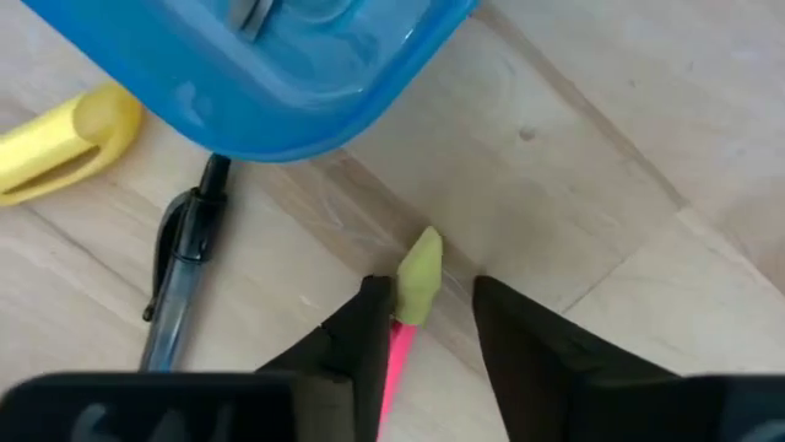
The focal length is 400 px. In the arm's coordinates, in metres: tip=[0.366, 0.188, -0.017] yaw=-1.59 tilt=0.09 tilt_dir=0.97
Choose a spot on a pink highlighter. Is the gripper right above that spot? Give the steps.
Pink highlighter: at (415, 295)
Going straight down, the gripper lands at: (432, 289)
Error right in the image: about -0.005 m
Error up in the image: about 0.005 m
Image right, in the arm's axes = (cos(yaw), sin(yaw)) = (cos(-1.59), sin(-1.59)) = (-0.019, -1.000)
Image up, in the arm's axes = (-sin(yaw), cos(yaw)) = (1.000, -0.019)
Move = error right * image right + error up * image up = -0.005 * (-0.019, -1.000) + 0.005 * (1.000, -0.019) = (0.005, 0.005) m
New position = tip + move = (0.366, 0.188) + (0.005, 0.005) = (0.371, 0.193) m
Length of the move = sqrt(0.005^2 + 0.005^2) = 0.007 m
Lined up (within 0.02 m)? 0.007 < 0.02, so yes
